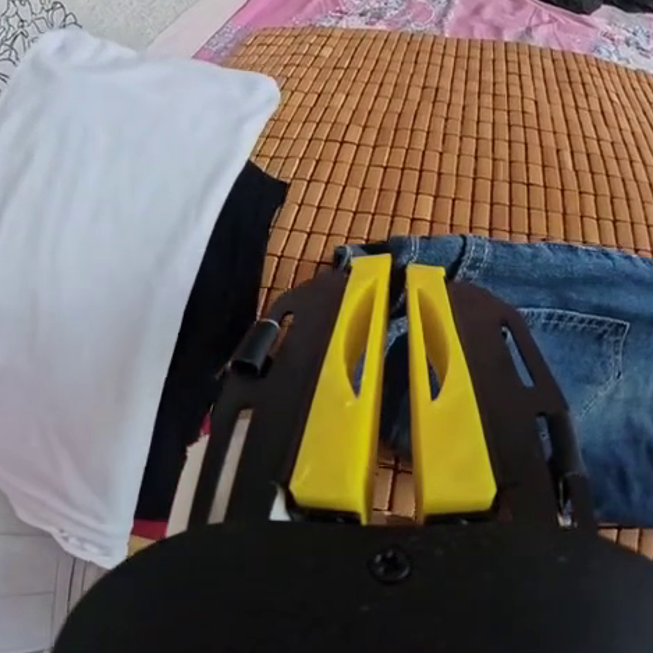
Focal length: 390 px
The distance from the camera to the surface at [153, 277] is 24 centimeters.
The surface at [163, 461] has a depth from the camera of 29 centimeters.
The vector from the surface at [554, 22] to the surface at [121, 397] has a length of 108 centimeters.
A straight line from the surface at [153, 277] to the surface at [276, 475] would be 20 centimeters long.
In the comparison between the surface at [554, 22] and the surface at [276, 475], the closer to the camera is the surface at [276, 475].
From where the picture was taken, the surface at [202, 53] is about 73 centimeters away.
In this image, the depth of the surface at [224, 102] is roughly 25 centimeters.
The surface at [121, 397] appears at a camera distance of 24 centimeters.
